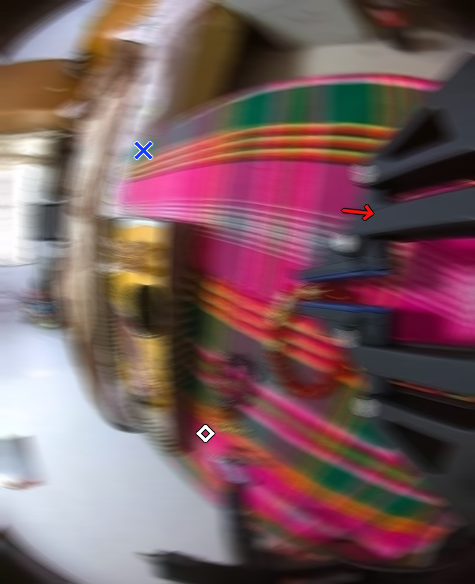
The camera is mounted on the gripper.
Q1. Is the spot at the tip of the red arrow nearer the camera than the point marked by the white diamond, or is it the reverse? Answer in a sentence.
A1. Of the spot at the tip of the red arrow and the point marked by the white diamond, nearest the camera position is the spot at the tip of the red arrow.

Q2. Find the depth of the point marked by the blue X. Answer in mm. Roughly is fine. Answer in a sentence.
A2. The point marked by the blue X appears at a camera distance of 258 mm.

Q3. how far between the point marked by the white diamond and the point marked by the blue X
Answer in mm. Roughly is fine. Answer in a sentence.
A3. The straight-line distance between the point marked by the white diamond and the point marked by the blue X is 398 mm.

